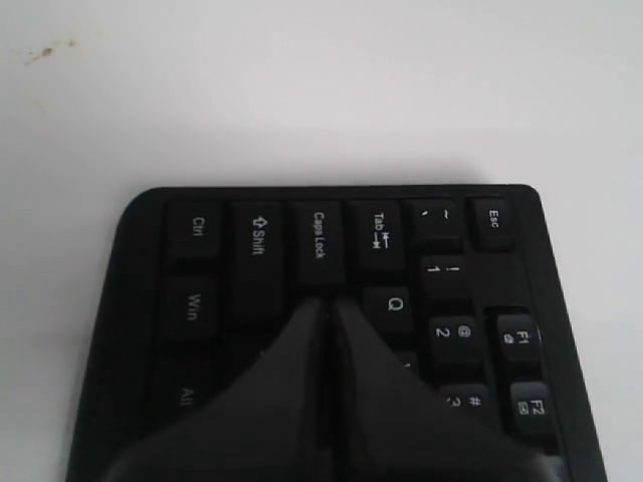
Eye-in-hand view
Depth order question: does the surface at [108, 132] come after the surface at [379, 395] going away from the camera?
yes
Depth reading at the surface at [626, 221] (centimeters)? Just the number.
19.1
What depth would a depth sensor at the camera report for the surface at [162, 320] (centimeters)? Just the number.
14.2
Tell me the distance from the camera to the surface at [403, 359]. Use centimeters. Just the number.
14.2
